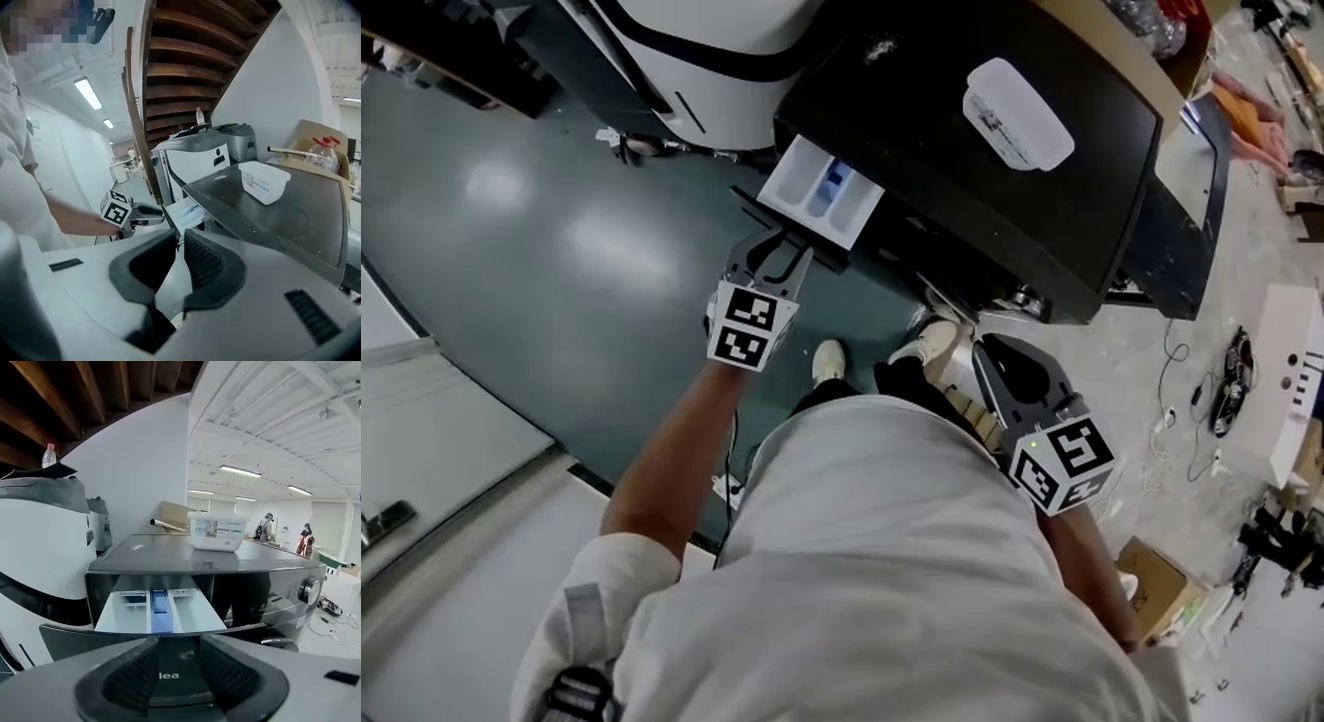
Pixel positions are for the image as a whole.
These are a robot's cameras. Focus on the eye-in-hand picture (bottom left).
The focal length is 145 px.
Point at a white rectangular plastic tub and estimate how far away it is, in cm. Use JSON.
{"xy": [217, 531], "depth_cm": 37.1}
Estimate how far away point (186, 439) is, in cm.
140.1
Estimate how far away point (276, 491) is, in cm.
423.3
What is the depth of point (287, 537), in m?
4.475
